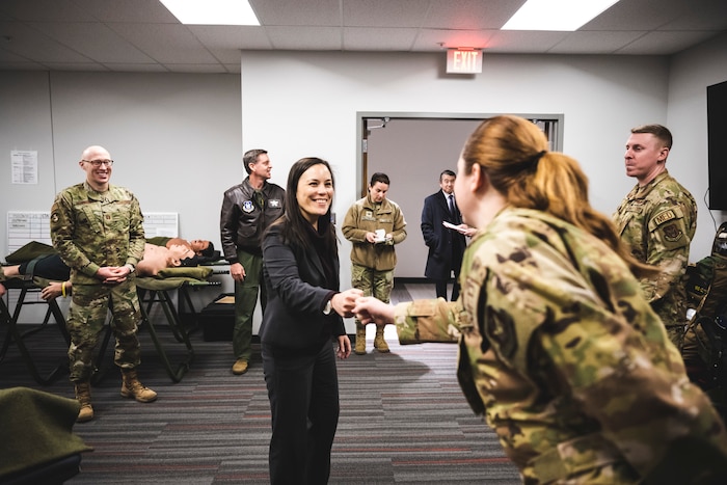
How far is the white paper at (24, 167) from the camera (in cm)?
479.3
